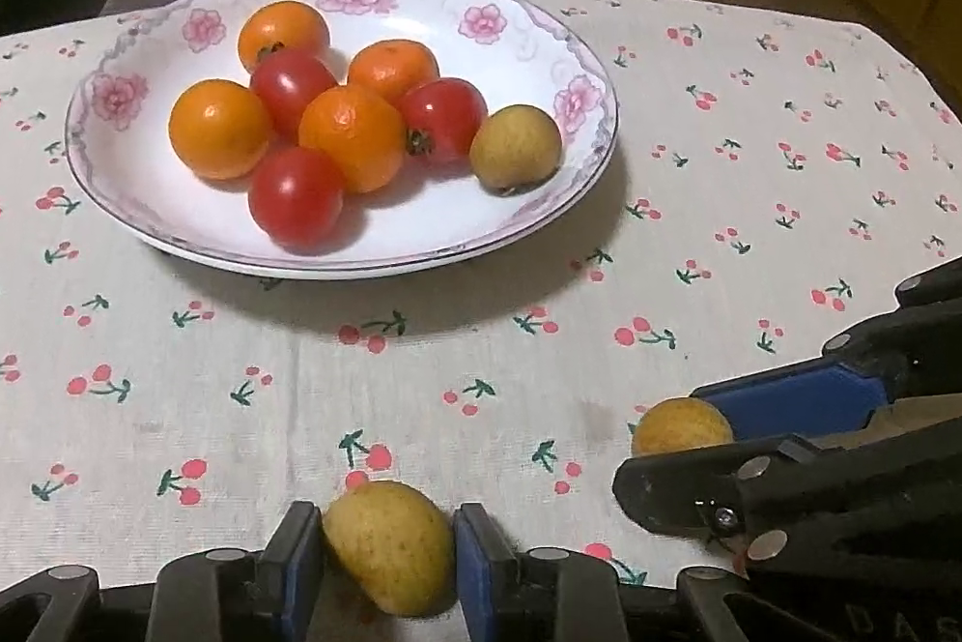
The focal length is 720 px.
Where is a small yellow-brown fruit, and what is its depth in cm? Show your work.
Location: (390, 546)
Edge pixels: (350, 490), (442, 597)
Apparent size = sqrt((442 - 350)^2 + (597 - 490)^2) = 141 px
Real size ≈ 2.9 cm
Depth = focal length * real size / apparent size = 720 * 2.9 / 141 = 14.8 cm
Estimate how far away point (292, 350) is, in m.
0.202
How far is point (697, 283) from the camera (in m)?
0.221
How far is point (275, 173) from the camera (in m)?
0.199
